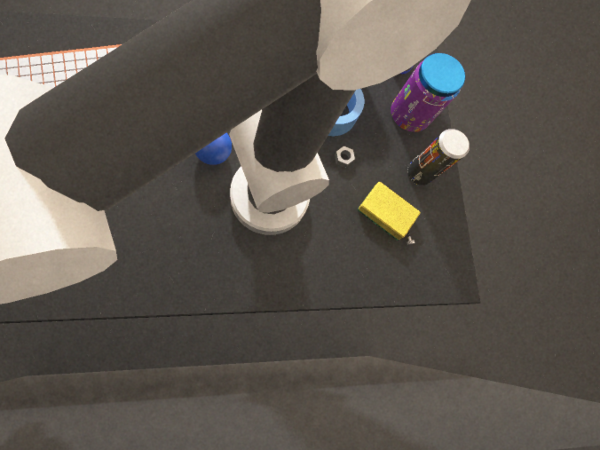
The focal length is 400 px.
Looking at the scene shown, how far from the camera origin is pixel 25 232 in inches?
8.35

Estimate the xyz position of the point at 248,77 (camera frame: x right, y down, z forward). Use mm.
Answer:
(-32, -91, 242)

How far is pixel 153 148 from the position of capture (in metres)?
0.24

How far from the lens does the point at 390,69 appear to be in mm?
302

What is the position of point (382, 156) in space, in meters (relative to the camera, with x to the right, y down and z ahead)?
(0.160, -0.134, 0.778)

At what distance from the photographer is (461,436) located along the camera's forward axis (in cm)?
39.4

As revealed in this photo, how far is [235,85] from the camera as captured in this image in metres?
0.24

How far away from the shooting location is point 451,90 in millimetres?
672

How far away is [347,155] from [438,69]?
21.3 cm

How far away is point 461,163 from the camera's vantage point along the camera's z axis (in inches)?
64.30

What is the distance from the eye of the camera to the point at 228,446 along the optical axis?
0.39 m

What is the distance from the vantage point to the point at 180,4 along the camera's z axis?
162.0 centimetres

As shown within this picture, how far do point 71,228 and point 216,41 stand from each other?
138mm

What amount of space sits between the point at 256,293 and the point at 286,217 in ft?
0.45

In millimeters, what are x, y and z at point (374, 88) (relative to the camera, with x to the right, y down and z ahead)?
(152, -280, 814)

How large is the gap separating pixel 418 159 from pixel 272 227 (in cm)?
29.5
